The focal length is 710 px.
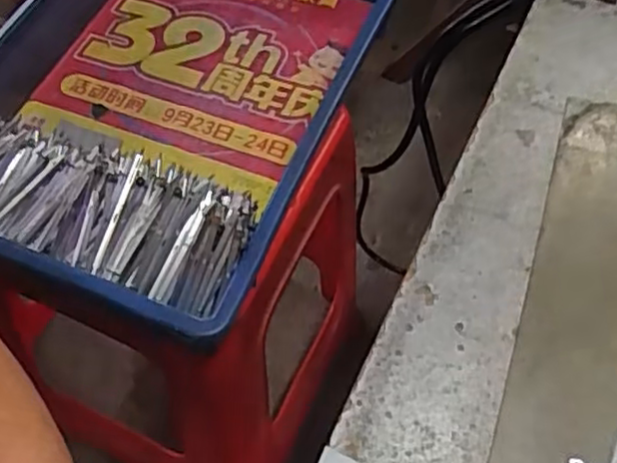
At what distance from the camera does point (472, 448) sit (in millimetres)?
306

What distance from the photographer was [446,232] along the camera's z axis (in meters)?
0.36

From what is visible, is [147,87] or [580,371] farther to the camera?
[147,87]

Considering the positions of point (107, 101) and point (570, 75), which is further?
point (107, 101)

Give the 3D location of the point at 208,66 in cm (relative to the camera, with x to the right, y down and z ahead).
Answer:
(-9.0, -14.7, 62.5)

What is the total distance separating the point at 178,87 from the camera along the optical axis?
614 mm

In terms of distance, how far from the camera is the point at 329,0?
2.209 feet

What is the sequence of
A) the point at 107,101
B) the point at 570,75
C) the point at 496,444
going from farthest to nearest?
the point at 107,101 > the point at 570,75 > the point at 496,444

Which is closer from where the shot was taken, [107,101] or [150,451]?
[107,101]

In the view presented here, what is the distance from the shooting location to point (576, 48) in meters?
0.43

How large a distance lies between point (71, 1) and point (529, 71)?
42.1cm

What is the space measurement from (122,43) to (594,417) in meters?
0.50

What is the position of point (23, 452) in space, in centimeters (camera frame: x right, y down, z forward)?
(-10.8, 8.4, 25.9)

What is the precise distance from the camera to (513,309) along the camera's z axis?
0.34 m

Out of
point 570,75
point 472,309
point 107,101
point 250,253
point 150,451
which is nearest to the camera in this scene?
point 472,309

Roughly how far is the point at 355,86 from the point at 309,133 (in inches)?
29.26

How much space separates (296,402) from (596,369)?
495 mm

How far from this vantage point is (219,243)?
1.497ft

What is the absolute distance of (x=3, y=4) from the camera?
1.10 metres

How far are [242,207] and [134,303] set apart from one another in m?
0.09

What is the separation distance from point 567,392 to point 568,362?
14 mm

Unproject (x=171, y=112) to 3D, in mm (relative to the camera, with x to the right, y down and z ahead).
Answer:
(-118, -103, 599)

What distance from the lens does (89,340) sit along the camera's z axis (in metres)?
0.98
